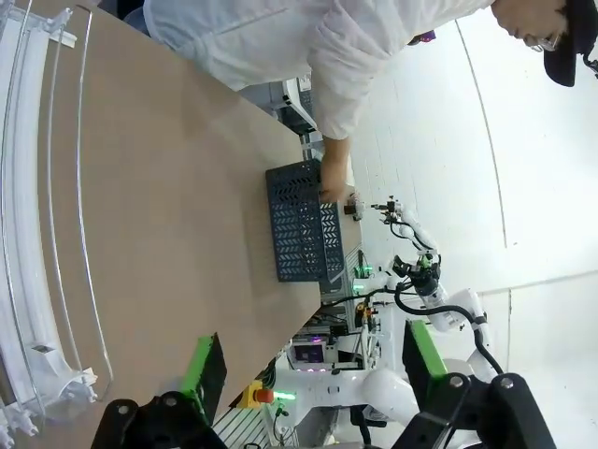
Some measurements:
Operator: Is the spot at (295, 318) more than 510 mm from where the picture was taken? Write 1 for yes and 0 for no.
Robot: 1
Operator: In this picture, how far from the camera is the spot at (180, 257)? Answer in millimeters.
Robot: 464
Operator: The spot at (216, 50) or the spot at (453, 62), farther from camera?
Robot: spot at (453, 62)
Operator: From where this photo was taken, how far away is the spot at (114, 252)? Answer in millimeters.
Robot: 344
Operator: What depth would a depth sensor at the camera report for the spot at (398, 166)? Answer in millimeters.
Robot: 4008
